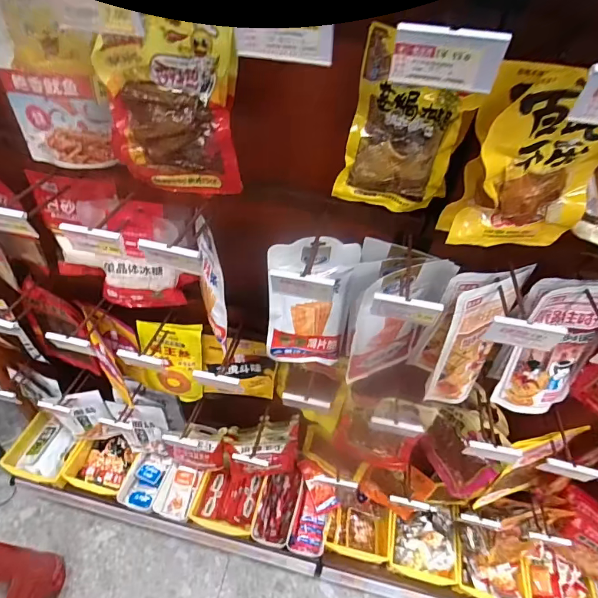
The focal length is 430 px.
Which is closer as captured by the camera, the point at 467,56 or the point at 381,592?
the point at 467,56

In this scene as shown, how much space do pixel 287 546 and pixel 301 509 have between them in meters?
0.097

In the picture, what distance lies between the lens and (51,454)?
123.1cm

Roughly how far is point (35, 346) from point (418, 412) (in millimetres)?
864

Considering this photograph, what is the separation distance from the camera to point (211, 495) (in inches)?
47.81

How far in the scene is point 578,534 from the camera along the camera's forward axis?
100.3 cm

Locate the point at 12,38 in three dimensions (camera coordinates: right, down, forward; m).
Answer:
(-0.354, -0.322, 0.529)

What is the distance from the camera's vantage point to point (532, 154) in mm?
465

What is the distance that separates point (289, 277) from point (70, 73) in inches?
15.43

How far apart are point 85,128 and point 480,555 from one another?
1285 millimetres

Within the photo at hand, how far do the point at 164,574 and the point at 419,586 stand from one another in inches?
28.54

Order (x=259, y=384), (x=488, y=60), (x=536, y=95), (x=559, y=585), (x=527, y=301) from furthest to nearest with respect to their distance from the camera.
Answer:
(x=559, y=585) → (x=259, y=384) → (x=527, y=301) → (x=536, y=95) → (x=488, y=60)

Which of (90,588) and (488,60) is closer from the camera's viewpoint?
(488,60)

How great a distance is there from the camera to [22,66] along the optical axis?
0.551m

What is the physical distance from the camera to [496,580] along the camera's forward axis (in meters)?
1.102

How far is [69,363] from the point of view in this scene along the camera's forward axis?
103.4cm

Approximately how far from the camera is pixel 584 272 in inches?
25.35

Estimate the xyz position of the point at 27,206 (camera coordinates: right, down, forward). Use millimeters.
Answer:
(-464, -157, 732)

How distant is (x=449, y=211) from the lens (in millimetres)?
561

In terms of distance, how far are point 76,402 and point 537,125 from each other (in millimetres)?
1118

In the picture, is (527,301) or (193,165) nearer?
(193,165)

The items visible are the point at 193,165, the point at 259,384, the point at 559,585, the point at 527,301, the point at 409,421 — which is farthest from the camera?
the point at 559,585

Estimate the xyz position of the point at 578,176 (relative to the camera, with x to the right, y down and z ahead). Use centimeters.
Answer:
(32.6, -14.3, 49.9)
